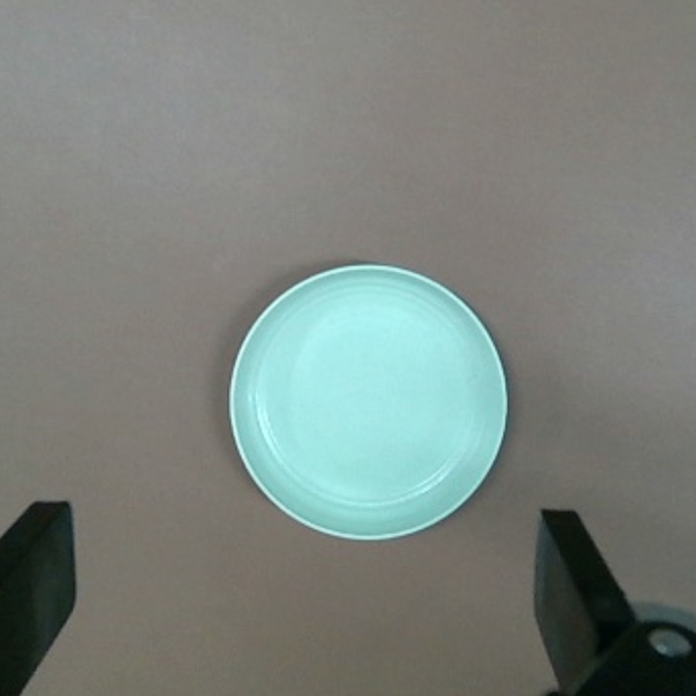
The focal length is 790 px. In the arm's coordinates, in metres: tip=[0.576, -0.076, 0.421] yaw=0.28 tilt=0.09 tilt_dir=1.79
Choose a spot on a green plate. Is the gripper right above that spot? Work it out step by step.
Green plate: at (366, 394)
Spot straight below the gripper: (342, 332)
Offset right in the image ≈ 0.017 m
Offset up in the image ≈ -0.046 m
Image right, in the arm's axes = (cos(yaw), sin(yaw)) = (cos(0.28), sin(0.28)) = (0.961, 0.276)
Image up, in the arm's axes = (-sin(yaw), cos(yaw)) = (-0.276, 0.961)
Move = offset right · image right + offset up · image up = 0.017 · (0.961, 0.276) + (-0.046) · (-0.276, 0.961) = (0.029, -0.040) m
Target = tip + move = (0.576, -0.076) + (0.029, -0.040) = (0.605, -0.116) m
Distance to move = √(0.029² + (-0.040)²) = 0.049 m
Lined up (within 0.02 m)? 0.049 ≥ 0.02, so no
